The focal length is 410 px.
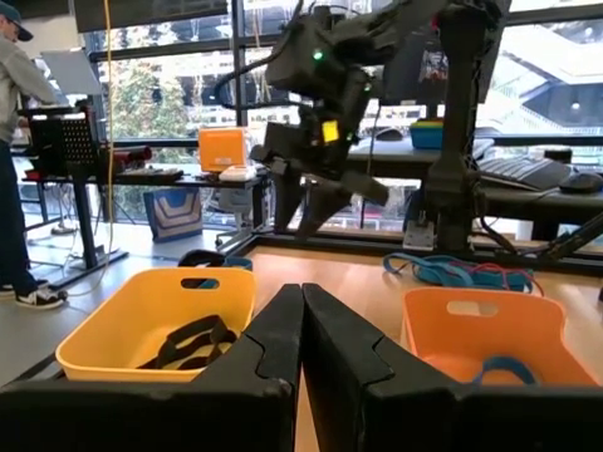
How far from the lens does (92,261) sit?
2670 mm

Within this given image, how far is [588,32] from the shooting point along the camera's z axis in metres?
2.931

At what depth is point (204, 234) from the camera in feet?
11.550

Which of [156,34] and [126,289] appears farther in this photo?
[156,34]

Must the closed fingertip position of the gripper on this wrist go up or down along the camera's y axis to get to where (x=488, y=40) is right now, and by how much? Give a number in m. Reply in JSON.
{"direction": "up", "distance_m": 0.290}

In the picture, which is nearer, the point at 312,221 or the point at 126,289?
the point at 126,289

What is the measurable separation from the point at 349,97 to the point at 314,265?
312 millimetres

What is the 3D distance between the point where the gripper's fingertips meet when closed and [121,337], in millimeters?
346

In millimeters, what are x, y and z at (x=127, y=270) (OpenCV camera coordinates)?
(-1215, 311, 2732)

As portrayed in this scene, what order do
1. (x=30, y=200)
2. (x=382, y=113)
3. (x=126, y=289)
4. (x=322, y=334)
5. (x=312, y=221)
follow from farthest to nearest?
(x=30, y=200) → (x=382, y=113) → (x=312, y=221) → (x=126, y=289) → (x=322, y=334)

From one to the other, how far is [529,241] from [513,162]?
51.4 centimetres

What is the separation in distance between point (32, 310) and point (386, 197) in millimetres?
2389

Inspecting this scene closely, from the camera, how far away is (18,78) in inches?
76.58

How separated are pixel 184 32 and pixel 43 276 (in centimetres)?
229.6

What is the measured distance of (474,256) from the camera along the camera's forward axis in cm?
69.8

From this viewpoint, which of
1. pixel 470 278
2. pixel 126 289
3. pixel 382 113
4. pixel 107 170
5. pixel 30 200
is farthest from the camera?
pixel 30 200

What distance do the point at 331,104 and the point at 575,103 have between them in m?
3.309

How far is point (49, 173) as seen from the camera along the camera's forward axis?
7.198ft

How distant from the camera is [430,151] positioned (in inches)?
43.85

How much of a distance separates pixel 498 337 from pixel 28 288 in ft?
8.255

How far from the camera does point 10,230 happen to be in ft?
6.742

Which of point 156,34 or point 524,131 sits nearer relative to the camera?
point 524,131

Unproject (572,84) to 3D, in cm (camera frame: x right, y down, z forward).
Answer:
(190.2, -99.9, 303.7)

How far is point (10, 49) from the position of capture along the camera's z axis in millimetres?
1905

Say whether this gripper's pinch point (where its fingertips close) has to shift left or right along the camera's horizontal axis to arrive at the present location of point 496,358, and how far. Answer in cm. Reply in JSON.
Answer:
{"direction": "right", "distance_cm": 19.0}

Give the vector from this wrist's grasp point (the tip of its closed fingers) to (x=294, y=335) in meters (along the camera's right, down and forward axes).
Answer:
(-0.001, 0.000, -0.037)

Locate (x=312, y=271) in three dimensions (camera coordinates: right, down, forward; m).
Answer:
(0.016, 0.074, 0.664)
